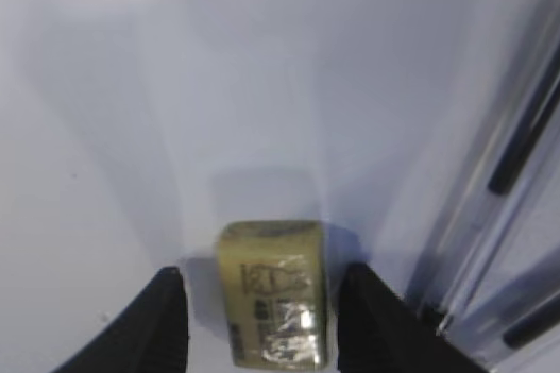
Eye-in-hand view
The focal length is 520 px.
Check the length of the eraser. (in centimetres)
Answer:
3.4
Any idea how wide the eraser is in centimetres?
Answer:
2.3
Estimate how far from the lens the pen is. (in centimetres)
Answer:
10.1
